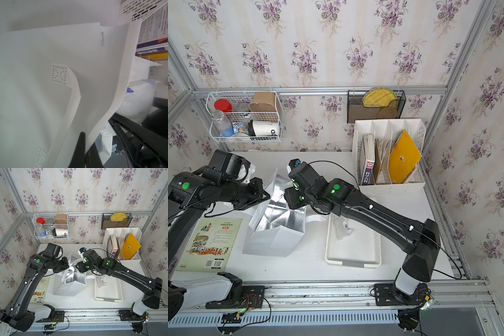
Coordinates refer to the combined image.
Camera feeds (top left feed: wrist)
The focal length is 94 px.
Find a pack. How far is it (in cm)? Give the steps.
Location: (138, 101)
Opposite edges: (129, 119), (147, 79)
Size in the image = sqrt((147 - 129)**2 + (119 - 79)**2) = 44 px
True size ~ 5.5 cm
Distance = focal length * true size / size in the image = 94 * 5.5 / 44 = 11.8 cm
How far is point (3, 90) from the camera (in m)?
0.178
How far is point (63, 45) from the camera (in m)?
0.103
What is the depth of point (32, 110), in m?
0.135
